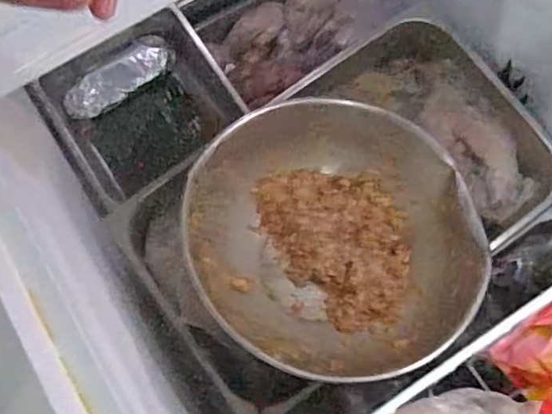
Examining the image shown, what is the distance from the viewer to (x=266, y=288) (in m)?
0.779

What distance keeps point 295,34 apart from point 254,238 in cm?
53.7

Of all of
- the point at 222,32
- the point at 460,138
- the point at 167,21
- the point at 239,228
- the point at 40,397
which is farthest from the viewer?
the point at 222,32

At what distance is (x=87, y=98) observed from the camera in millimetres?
1061

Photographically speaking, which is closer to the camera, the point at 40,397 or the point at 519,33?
the point at 40,397

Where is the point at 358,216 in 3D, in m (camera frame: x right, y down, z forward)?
(0.105, 0.012, 0.794)

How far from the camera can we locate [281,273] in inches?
31.14

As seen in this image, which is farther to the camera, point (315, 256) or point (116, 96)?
point (116, 96)

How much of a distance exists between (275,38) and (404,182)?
1.676 ft

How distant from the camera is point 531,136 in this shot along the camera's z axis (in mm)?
834

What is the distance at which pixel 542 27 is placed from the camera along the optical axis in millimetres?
766

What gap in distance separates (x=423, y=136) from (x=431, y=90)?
157 mm

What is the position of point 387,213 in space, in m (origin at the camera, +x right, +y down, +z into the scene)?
(0.142, 0.009, 0.793)

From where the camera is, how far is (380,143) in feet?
2.666

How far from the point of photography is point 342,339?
0.722 m

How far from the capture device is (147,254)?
76.8cm

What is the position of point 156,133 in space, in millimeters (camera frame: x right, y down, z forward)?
(-208, -128, 1087)

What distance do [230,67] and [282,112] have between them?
17.10 inches

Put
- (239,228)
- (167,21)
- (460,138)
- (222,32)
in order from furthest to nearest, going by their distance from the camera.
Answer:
(222,32), (167,21), (460,138), (239,228)

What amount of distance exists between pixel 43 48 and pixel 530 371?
1.615 feet

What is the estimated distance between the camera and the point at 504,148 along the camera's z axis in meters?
0.841

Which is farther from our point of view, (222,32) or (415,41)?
(222,32)

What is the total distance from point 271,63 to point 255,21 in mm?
84
